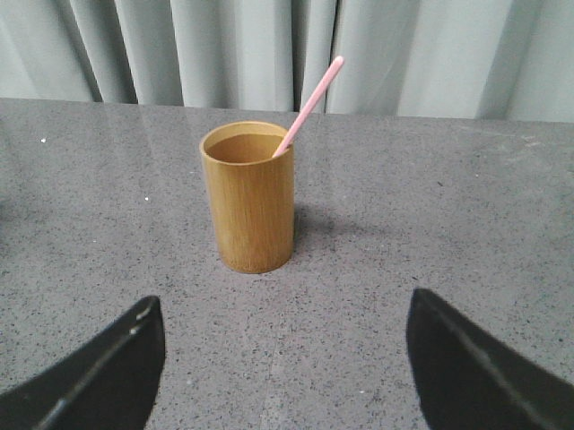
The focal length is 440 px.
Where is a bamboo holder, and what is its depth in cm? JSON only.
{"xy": [249, 184], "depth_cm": 36.6}
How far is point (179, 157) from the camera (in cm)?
62.1
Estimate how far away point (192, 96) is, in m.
0.75
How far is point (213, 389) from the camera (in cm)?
34.1
